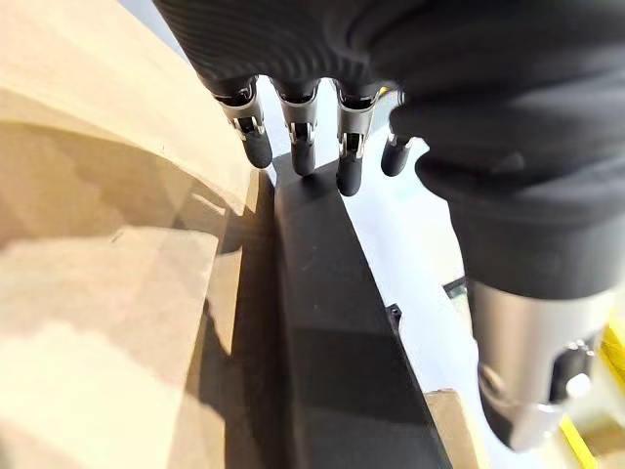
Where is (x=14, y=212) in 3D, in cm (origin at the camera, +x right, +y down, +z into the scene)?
(-8.4, -1.1, 8.4)

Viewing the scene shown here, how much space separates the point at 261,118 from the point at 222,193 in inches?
2.40

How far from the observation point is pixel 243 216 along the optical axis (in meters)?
0.190

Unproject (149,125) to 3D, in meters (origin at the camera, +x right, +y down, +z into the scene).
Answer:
(-0.089, -0.067, 0.161)

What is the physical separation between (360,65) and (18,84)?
0.119 m

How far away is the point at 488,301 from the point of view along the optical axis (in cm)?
8.0

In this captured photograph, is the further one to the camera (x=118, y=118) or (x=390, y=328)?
(x=118, y=118)

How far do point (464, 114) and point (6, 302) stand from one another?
108mm

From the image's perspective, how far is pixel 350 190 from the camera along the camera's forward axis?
0.542ft

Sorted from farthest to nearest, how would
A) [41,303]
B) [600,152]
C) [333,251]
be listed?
[333,251] > [41,303] > [600,152]

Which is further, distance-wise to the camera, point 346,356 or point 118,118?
point 118,118

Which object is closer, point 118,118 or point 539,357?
point 539,357

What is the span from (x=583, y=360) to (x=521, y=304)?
0.027 meters

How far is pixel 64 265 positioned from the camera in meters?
0.088

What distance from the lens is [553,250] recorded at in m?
0.060

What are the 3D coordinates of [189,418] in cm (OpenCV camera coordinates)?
(-4.0, 5.1, 9.4)

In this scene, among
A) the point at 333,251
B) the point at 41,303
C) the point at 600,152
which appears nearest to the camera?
the point at 600,152

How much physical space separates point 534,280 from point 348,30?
6.6 cm

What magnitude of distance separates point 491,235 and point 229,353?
10.2 centimetres

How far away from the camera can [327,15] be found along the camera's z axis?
0.062 metres

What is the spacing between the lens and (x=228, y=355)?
4.71 inches

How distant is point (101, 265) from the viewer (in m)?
0.097

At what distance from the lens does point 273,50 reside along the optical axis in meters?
0.075
